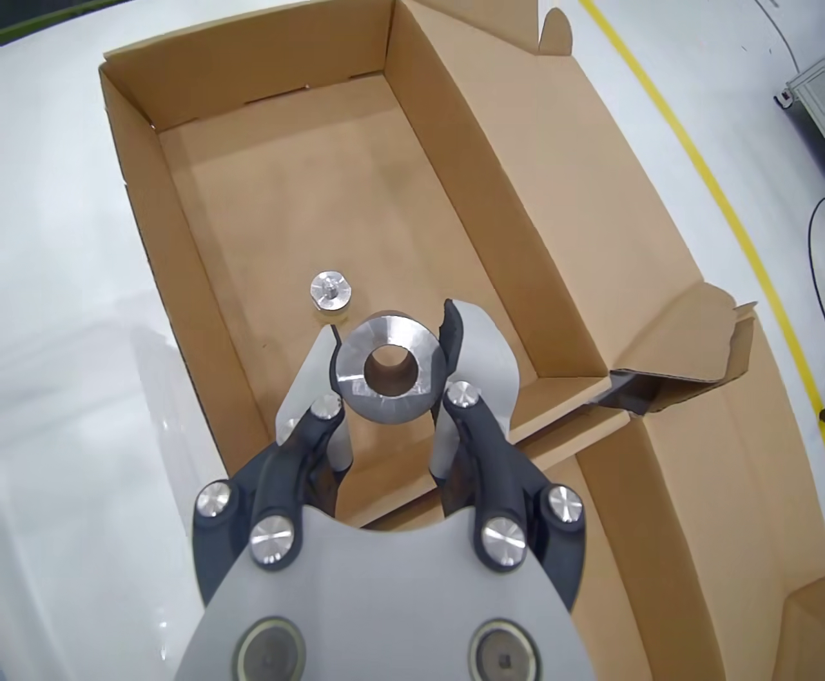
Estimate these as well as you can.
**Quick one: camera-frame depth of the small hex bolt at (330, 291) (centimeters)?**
19

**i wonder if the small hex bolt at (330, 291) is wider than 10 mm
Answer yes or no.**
yes

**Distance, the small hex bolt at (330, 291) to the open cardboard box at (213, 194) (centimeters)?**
14

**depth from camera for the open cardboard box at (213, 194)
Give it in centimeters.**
24

